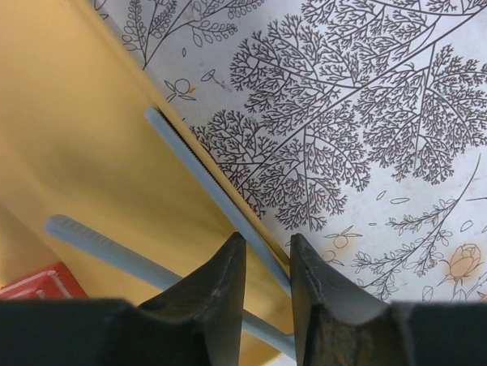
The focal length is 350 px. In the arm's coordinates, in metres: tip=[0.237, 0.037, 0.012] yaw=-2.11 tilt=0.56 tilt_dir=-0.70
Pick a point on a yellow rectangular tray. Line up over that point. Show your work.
Yellow rectangular tray: at (65, 153)
Spot straight below the gripper: (266, 233)
Gap right in the picture ≈ -0.078 m
Gap up in the picture ≈ 0.039 m
Picture right, in the arm's axes = (cos(yaw), sin(yaw)) = (cos(-2.11), sin(-2.11)) = (-0.513, -0.858)
Picture up, in the arm's axes = (-sin(yaw), cos(yaw)) = (0.858, -0.513)
Move = gap right × picture right + gap up × picture up = -0.078 × (-0.513, -0.858) + 0.039 × (0.858, -0.513) = (0.073, 0.047) m
New position = tip + move = (0.237, 0.037) + (0.073, 0.047) = (0.310, 0.084) m
Length of the move = √(0.073² + 0.047²) = 0.087 m
Lined up before moving (within 0.02 m)? 0.087 ≥ 0.02, so no
